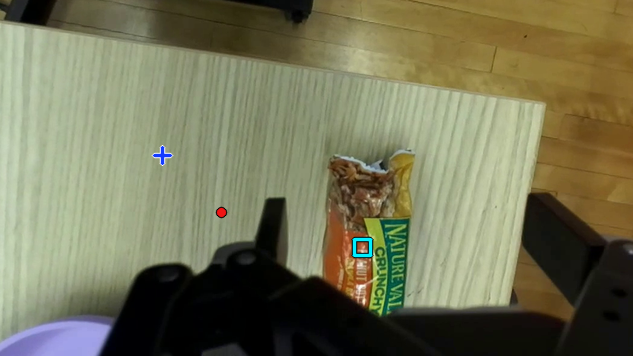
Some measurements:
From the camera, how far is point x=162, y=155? 9.4 inches.
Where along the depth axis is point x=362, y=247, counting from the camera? 8.8 inches.
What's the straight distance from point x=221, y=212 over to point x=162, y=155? 1.7 inches.
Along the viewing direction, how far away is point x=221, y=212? 9.7 inches.
